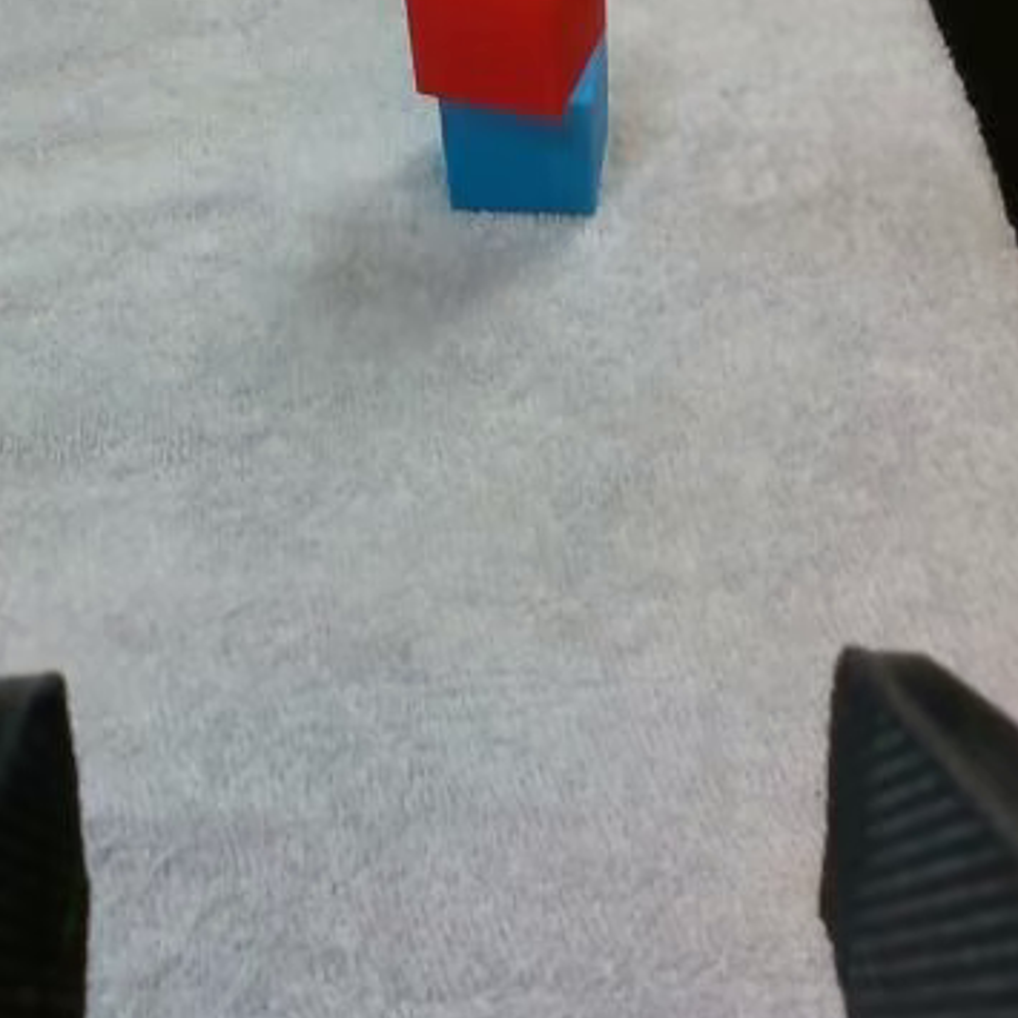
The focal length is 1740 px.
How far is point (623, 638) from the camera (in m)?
0.380
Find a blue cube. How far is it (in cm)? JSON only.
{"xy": [514, 162], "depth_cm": 46.1}
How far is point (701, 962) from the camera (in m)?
0.331
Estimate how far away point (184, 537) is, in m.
0.412
